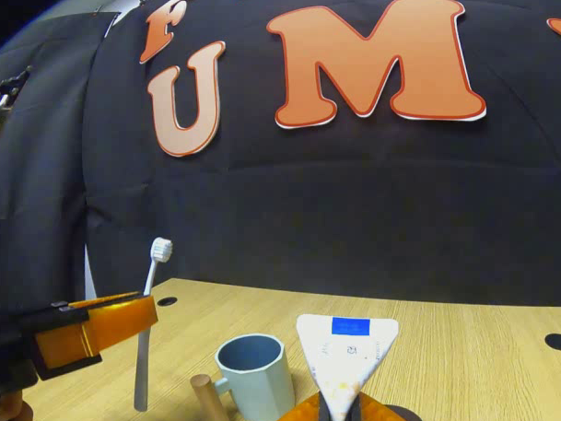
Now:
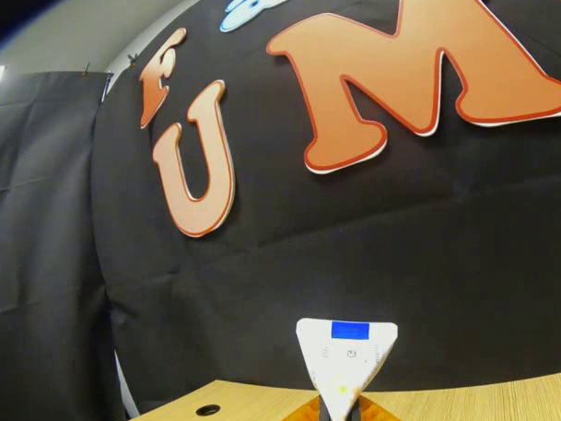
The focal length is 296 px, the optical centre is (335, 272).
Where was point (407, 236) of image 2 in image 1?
[334, 180]
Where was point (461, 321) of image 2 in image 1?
[361, 244]
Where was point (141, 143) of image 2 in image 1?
[137, 75]
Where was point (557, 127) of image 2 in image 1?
[466, 128]
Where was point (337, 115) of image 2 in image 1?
[305, 89]
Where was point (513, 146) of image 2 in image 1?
[423, 135]
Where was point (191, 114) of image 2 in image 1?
[190, 63]
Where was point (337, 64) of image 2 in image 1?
[316, 52]
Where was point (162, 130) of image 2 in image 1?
[160, 69]
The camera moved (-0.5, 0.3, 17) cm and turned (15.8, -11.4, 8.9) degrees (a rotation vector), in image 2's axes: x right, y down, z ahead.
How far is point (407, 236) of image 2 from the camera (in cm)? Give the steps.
Same point in image 1: (334, 180)
Lens distortion: too large to triangulate
Estimated depth ≈ 34.5 cm
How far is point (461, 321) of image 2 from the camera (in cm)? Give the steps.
Same point in image 1: (361, 244)
Lens distortion: too large to triangulate
Estimated depth ≈ 34.8 cm
